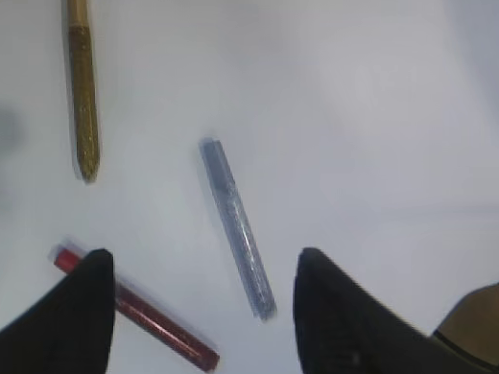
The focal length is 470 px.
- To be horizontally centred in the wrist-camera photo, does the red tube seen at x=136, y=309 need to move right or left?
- right
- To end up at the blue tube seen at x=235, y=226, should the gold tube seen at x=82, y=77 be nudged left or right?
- right
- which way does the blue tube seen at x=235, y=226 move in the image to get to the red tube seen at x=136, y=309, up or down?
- down
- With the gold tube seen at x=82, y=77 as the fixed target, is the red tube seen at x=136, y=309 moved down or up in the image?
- up
